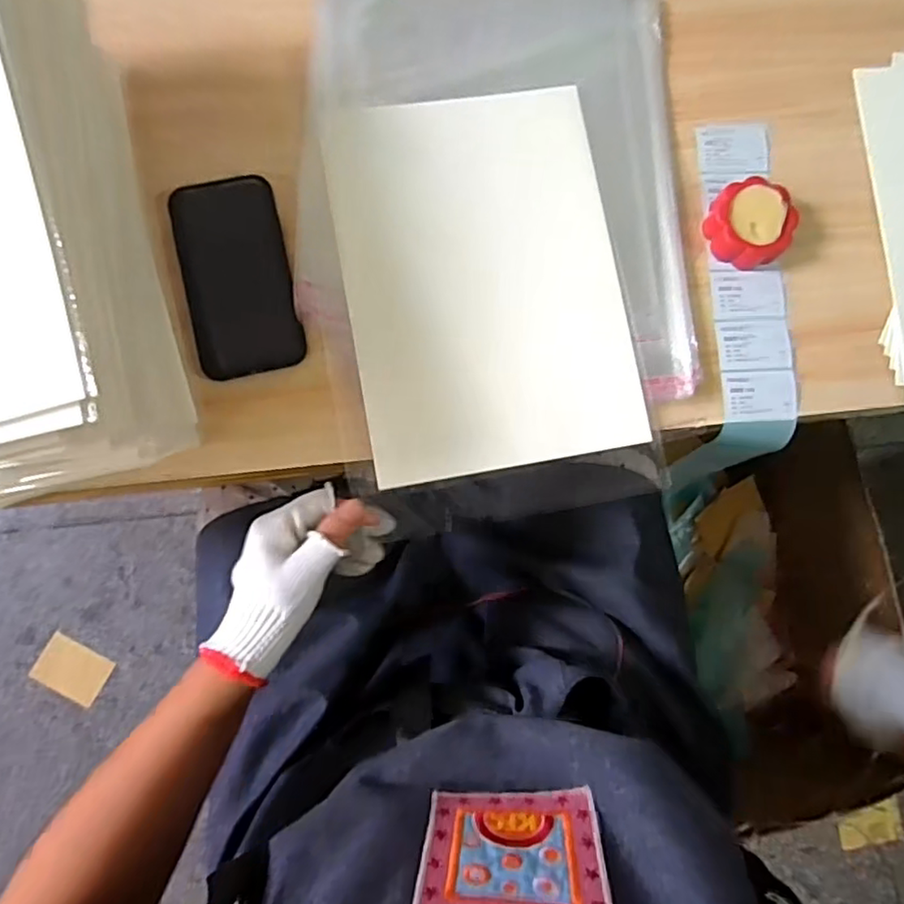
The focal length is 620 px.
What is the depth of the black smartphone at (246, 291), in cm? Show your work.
Edges: (216, 181), (257, 374)
Physical size across the view ≈ 14.7 cm
Size in pixels = sqrt((257 - 216)^2 + (374 - 181)^2) = 197 px
Distance from the camera = focal length * physical size / size in pixels = 620 * 14.7 / 197 = 46.3 cm
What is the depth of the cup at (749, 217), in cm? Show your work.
Edges: (701, 223), (798, 223)
Physical size across the view ≈ 7.7 cm
Size in pixels = 798 - 701 = 97 px
Distance from the camera = focal length * physical size / size in pixels = 620 * 7.7 / 97 = 49.2 cm
